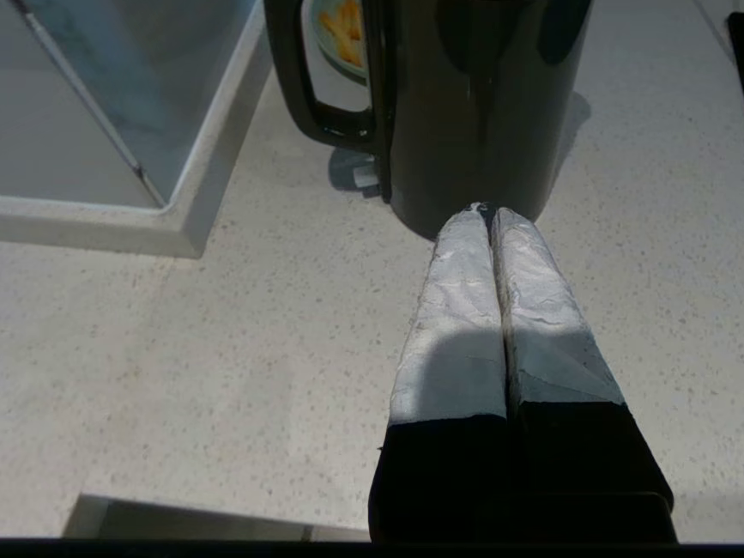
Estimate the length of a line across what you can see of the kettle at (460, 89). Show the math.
True span ≈ 17.4 cm
Endpoints: (281, 89), (571, 89)
Apparent span = 571 - 281 = 290 px
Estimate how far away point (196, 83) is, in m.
0.443
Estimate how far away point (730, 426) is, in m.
0.376
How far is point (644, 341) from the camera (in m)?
0.406
